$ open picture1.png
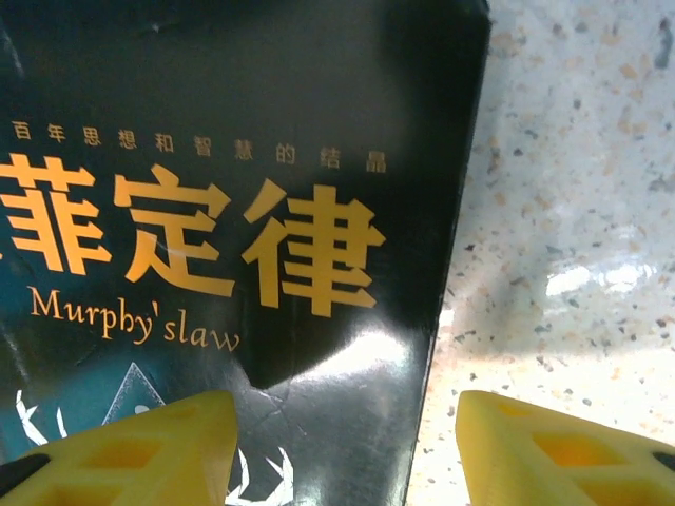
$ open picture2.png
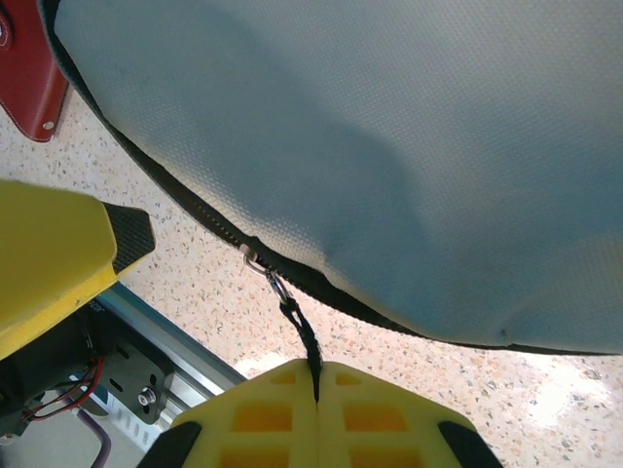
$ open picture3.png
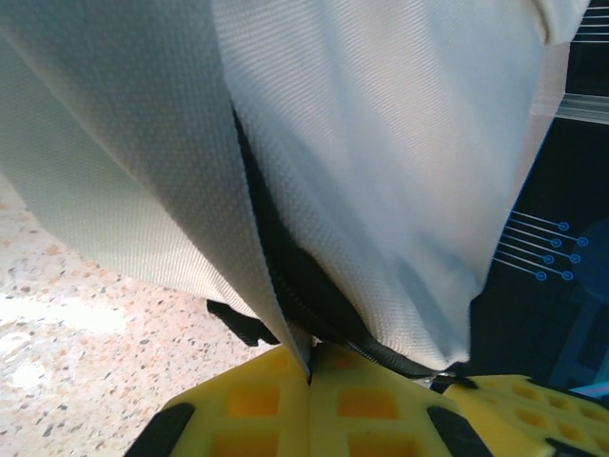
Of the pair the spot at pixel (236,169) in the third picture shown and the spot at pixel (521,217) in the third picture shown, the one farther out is the spot at pixel (521,217) in the third picture shown.
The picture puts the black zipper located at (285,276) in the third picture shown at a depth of 3.0 inches.
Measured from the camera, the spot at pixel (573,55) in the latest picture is 26.6 inches away.
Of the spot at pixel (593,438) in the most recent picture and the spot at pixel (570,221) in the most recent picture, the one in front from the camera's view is the spot at pixel (593,438) in the most recent picture.
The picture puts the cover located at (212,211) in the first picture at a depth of 3.3 inches.
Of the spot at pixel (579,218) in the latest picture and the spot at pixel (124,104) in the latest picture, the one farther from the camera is the spot at pixel (579,218) in the latest picture.
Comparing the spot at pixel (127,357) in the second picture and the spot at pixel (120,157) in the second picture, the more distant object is the spot at pixel (127,357) in the second picture.
